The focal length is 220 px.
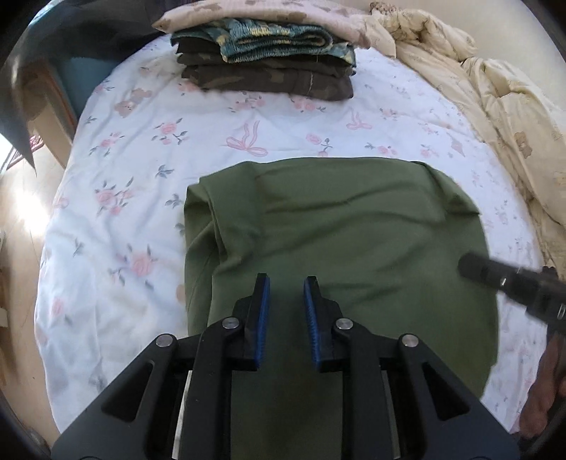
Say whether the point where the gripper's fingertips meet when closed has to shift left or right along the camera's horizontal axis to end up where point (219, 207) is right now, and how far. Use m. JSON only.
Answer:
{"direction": "left", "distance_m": 0.040}

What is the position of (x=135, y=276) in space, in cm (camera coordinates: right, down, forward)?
(-11.5, 3.7, 13.7)

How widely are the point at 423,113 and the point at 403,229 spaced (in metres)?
0.365

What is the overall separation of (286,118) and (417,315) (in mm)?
249

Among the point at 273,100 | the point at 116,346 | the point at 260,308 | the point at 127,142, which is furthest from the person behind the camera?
the point at 273,100

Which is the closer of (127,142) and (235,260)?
(235,260)

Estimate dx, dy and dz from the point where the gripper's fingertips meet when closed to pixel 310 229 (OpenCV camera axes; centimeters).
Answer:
(1.6, -3.4, 0.4)

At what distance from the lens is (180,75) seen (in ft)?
0.801

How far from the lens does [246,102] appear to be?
0.248 metres

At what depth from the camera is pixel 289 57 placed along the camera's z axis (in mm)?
223

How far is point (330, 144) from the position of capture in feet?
0.785

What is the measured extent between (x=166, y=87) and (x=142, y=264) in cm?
25.6

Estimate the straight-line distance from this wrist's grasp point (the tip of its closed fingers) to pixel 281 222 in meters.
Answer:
0.039

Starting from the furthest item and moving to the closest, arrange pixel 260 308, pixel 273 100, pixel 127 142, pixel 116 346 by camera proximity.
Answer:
pixel 273 100
pixel 127 142
pixel 116 346
pixel 260 308

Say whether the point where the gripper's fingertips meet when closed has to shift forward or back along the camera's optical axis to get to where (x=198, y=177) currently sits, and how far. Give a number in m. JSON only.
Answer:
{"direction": "forward", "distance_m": 0.057}

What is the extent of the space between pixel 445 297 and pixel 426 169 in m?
0.117

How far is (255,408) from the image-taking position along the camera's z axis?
0.084m

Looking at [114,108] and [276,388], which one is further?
[114,108]

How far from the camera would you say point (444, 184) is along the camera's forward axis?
0.151m

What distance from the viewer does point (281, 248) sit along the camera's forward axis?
12.9 cm

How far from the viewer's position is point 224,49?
7.62 inches

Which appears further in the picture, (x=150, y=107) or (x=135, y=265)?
(x=150, y=107)

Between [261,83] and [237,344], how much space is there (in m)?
0.297

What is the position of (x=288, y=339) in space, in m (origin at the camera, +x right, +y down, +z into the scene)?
(0.002, 0.058, 0.104)

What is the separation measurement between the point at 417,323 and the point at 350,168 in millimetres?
120

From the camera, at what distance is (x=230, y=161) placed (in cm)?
20.2

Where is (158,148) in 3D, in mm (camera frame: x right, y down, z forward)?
(-134, -85, 193)
